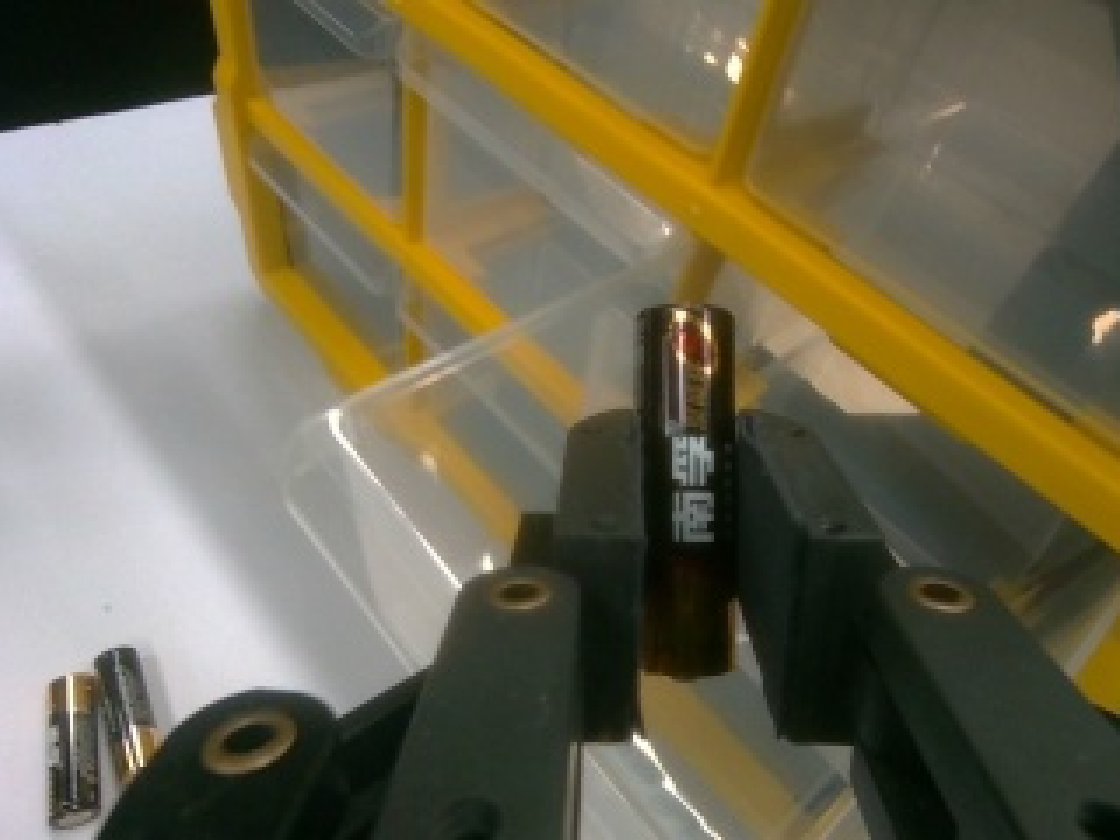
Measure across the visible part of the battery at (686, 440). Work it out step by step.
Physical size ≈ 5.0 cm
Edges: (686, 306), (686, 677)
Size in pixels = 677 - 306 = 371 px
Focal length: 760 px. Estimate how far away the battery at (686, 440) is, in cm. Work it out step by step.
Distance = focal length · physical size / size in pixels = 760 · 5.0 / 371 = 10.2 cm
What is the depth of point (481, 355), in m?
0.161
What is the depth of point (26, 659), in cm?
27.8
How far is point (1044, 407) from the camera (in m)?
0.144
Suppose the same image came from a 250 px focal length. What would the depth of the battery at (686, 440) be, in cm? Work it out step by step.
Distance = focal length · physical size / size in pixels = 250 · 5.0 / 371 = 3.4 cm
